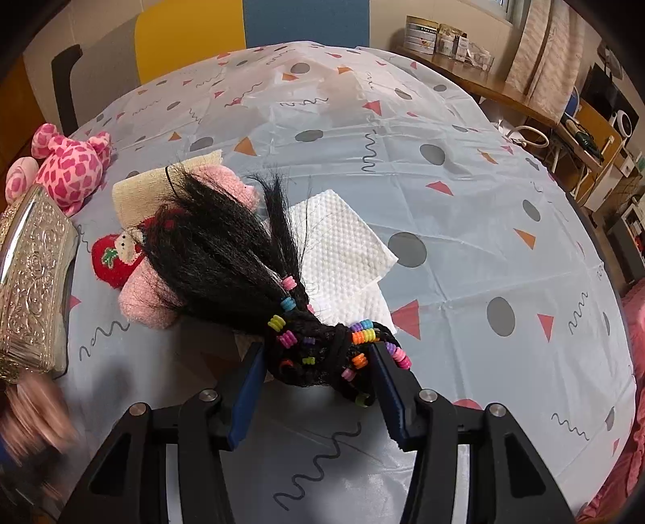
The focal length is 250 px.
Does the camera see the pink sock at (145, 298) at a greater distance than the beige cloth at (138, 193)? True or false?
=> false
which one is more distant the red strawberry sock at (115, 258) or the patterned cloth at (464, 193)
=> patterned cloth
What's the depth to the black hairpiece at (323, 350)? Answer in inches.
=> 4.4
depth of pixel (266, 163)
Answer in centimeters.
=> 21.7
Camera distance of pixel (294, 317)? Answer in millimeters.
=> 118
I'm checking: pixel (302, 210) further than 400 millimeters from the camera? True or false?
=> false
